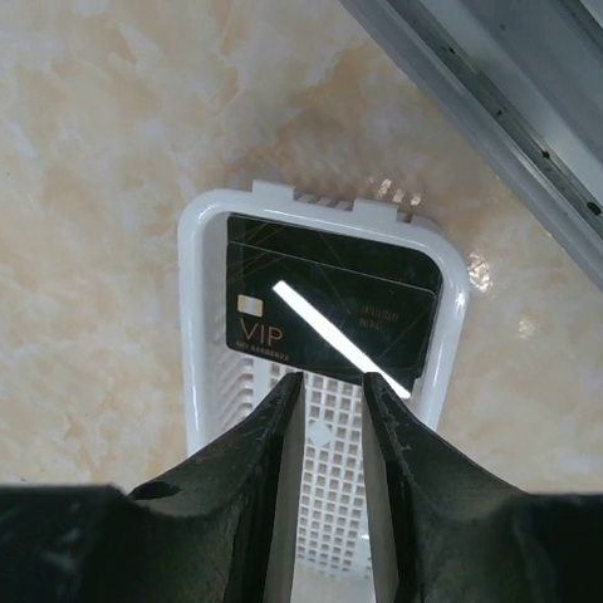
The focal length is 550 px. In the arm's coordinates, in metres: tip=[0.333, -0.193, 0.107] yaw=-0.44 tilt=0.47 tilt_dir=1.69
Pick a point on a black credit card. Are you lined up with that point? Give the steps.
Black credit card: at (374, 307)
Where the gripper would land: (382, 279)
Offset right in the image ~ -0.003 m
Offset up in the image ~ -0.012 m
Image right, in the arm's axes = (cos(yaw), sin(yaw)) = (cos(-0.44), sin(-0.44)) = (0.905, -0.426)
Image up, in the arm's axes = (-sin(yaw), cos(yaw)) = (0.426, 0.905)
Move = offset right * image right + offset up * image up = -0.003 * (0.905, -0.426) + (-0.012) * (0.426, 0.905) = (-0.008, -0.010) m
Goal = tip + move = (0.333, -0.193) + (-0.008, -0.010) = (0.325, -0.203) m
Distance to move = sqrt((-0.008)**2 + (-0.010)**2) = 0.013 m
Lined up (within 0.02 m)? 0.013 < 0.02, so yes
